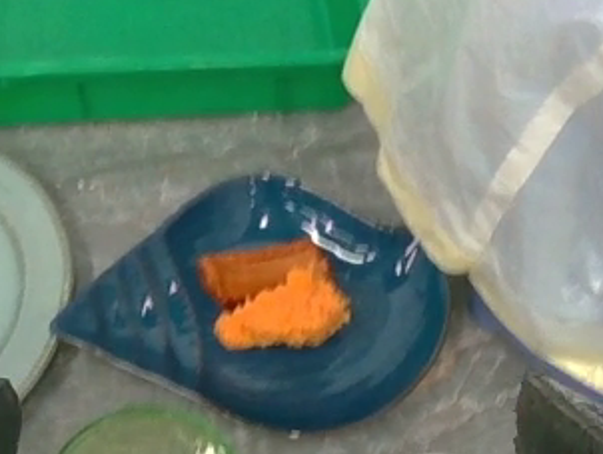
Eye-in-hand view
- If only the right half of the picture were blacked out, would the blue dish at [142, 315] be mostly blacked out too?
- no
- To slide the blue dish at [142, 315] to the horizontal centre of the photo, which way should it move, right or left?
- right
